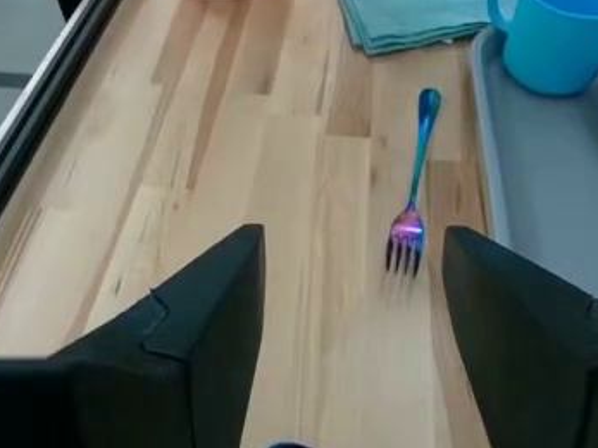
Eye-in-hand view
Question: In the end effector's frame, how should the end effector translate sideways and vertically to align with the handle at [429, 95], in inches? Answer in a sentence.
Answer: You'd move 3.7 inches right and 2.4 inches down.

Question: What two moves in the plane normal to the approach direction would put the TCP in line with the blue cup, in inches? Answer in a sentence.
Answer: Shift it 7.3 inches right and 0.1 inches up.

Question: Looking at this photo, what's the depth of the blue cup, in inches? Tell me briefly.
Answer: Around 17.2 inches.

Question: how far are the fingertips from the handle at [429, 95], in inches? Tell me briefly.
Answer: 16.0 inches in a straight line.

